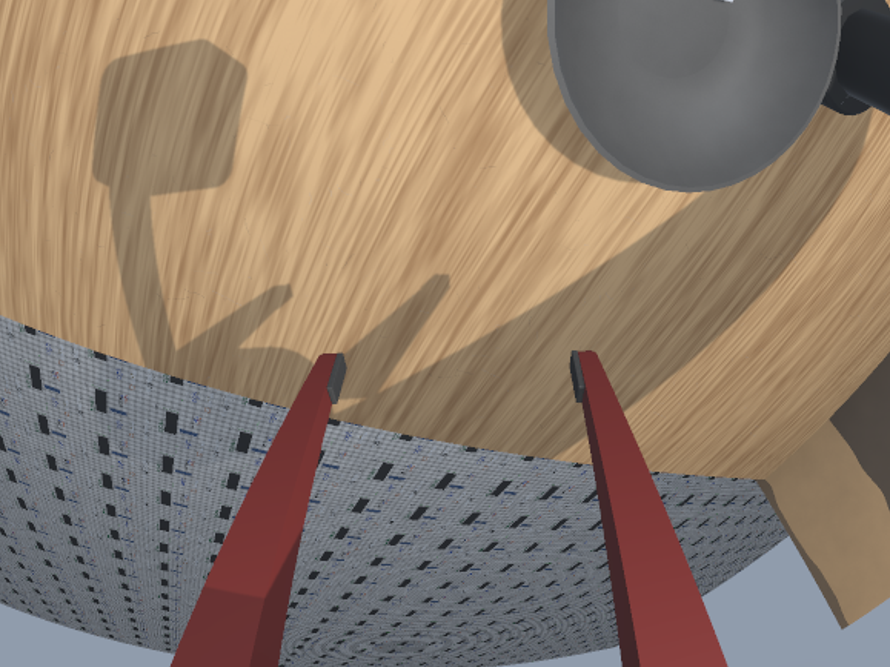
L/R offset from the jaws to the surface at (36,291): Left 27.0 cm.
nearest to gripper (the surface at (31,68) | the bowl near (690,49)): The bowl near (690,49).
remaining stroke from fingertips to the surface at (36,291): 6.6 cm.
